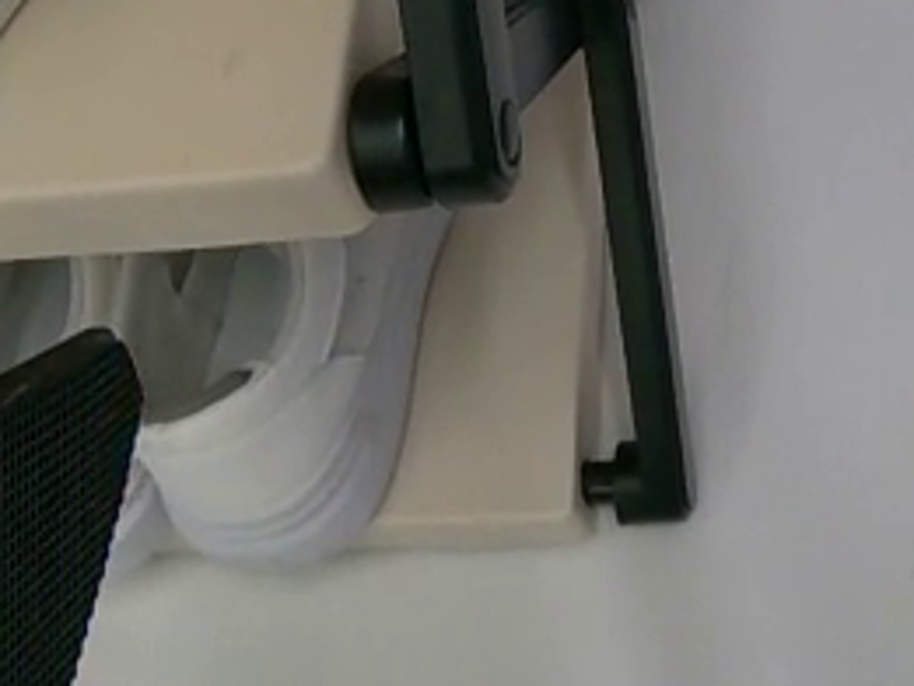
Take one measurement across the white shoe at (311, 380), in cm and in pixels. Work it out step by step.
Real size ≈ 6.5 cm
Opposite edges: (207, 358), (409, 401)
Size in pixels = √((409 - 207)² + (401 - 358)²) = 207 px
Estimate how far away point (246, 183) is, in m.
0.24
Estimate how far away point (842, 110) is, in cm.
48.6
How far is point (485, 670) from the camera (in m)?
0.42
